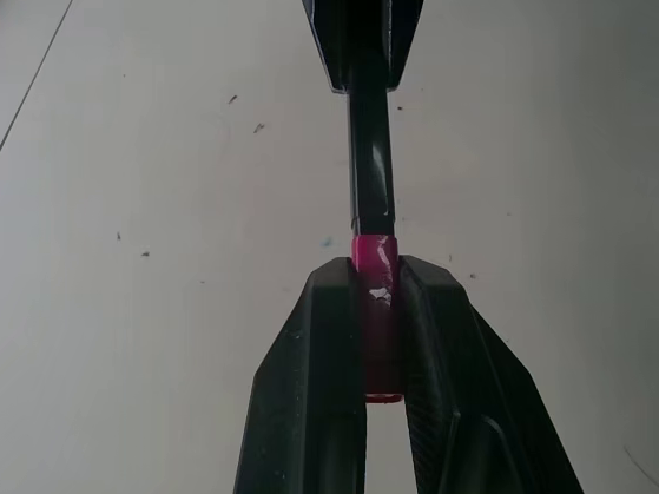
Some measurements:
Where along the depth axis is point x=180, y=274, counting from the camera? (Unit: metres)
Depth: 0.175 m.
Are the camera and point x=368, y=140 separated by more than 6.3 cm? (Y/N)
Y
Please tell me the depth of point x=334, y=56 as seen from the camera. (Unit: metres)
0.105 m from the camera.
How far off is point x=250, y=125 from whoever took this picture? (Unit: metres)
0.205 m or so.
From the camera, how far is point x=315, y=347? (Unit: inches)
Somewhere near 2.6 in.
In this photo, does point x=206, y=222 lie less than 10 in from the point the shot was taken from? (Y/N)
Y
